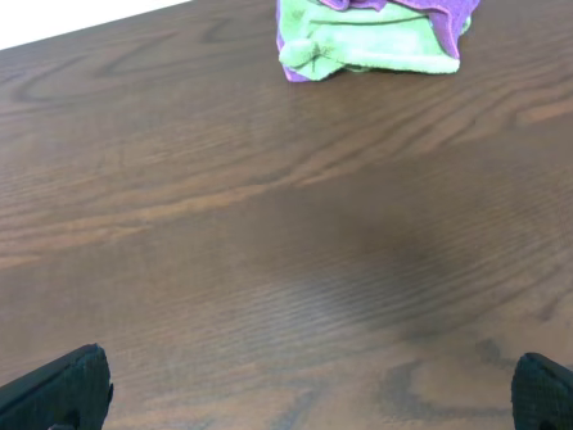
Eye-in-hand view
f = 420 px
[INFO] the cloth at [352, 39] sideways correction: 0.04 m right
[INFO] the cloth at [352, 39] vertical offset from gripper line, gripper frame: 0.07 m up
